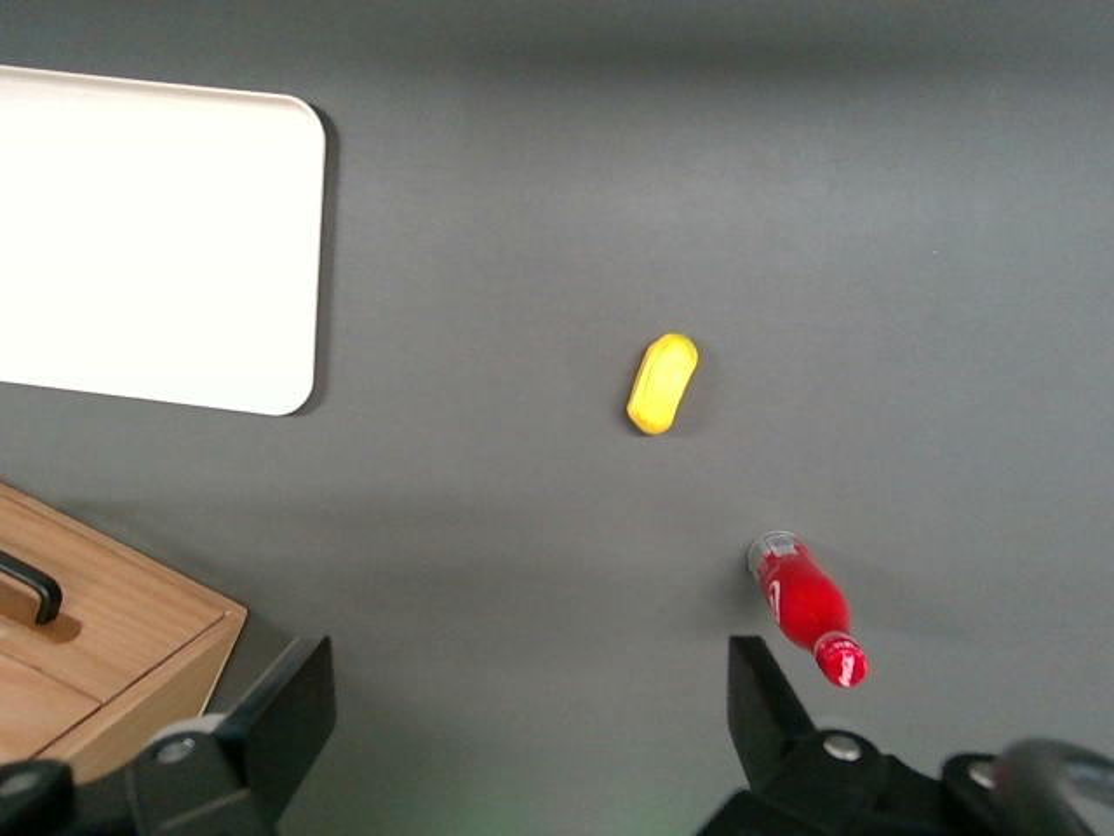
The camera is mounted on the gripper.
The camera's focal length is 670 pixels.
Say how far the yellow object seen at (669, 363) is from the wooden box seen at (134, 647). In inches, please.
The distance separating the yellow object seen at (669, 363) and the wooden box seen at (134, 647) is roughly 18.6 inches.

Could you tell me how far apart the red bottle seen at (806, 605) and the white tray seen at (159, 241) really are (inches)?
As the crow flies, the red bottle seen at (806, 605) to the white tray seen at (159, 241) is 23.6 inches.

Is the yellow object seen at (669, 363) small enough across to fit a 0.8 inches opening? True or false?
false

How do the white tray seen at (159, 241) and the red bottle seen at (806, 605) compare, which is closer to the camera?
Out of the white tray seen at (159, 241) and the red bottle seen at (806, 605), closest to the camera is the red bottle.

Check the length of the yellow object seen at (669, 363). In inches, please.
The physical length of the yellow object seen at (669, 363) comes to roughly 3.2 inches.

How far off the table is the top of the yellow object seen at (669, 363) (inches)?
The top of the yellow object seen at (669, 363) is 1.8 inches above the table.

